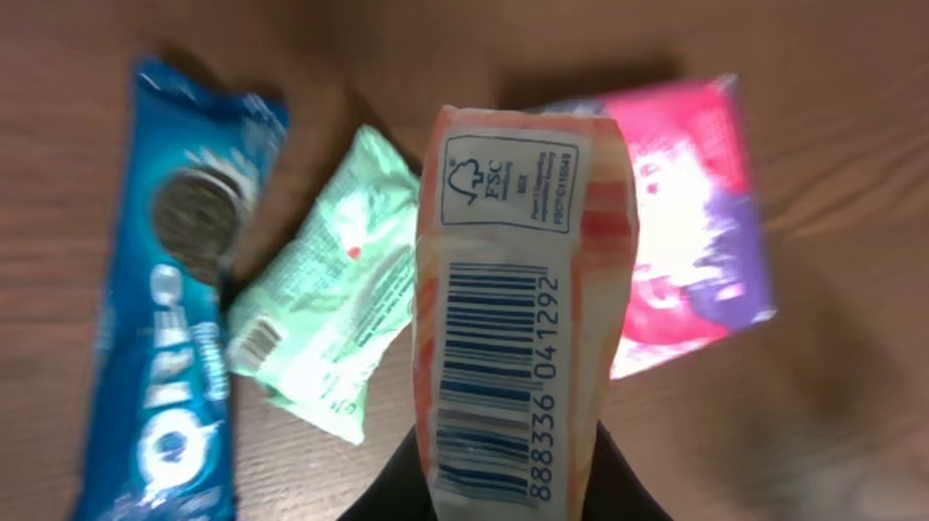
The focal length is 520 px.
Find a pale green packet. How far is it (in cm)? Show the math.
Position in the image: (318, 318)
Edge pixels: (281, 404), (403, 161)
Apparent size = sqrt((403 - 281)^2 + (404 - 161)^2) = 272 px
True size ≈ 11.7 cm
Distance = focal length * true size / apparent size = 520 * 11.7 / 272 = 22.4 cm
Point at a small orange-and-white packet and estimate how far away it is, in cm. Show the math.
Position in the image: (528, 198)
Edge pixels: (415, 312), (621, 325)
Apparent size = sqrt((621 - 415)^2 + (325 - 312)^2) = 206 px
True size ≈ 2.6 cm
Distance = focal length * true size / apparent size = 520 * 2.6 / 206 = 6.6 cm
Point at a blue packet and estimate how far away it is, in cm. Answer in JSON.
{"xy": [208, 138], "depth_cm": 20.1}
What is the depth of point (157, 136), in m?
0.196
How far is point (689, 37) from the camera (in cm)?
32.0
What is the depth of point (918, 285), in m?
0.391
